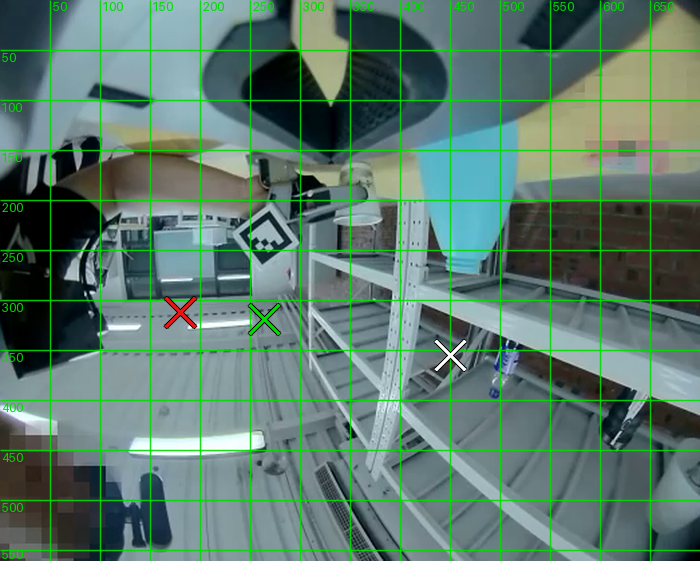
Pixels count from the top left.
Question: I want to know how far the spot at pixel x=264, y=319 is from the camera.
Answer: Estimated at 445.2 centimeters.

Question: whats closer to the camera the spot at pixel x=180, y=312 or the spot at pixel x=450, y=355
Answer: The spot at pixel x=450, y=355, by the look of it.

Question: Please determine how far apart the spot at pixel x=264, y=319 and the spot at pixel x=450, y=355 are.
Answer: Estimated: 432.3 centimeters.

